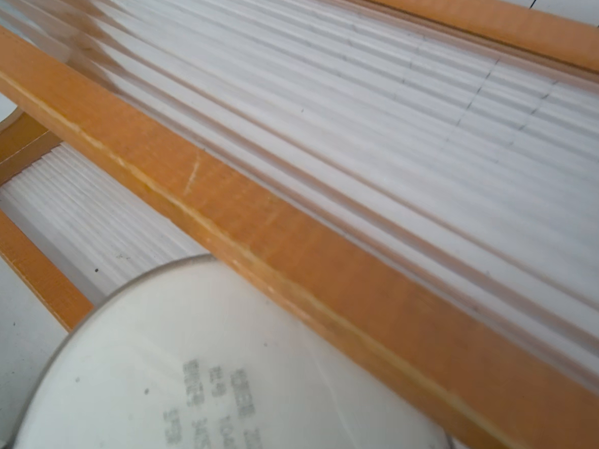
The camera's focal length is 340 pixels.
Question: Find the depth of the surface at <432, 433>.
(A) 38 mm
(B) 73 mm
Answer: (B) 73 mm

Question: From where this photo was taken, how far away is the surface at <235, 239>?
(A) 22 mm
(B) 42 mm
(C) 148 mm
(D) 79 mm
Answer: (D) 79 mm

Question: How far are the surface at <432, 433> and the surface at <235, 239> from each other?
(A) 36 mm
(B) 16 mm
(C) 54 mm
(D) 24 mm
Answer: (C) 54 mm

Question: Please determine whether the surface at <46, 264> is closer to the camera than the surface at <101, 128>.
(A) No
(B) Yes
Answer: (A) No

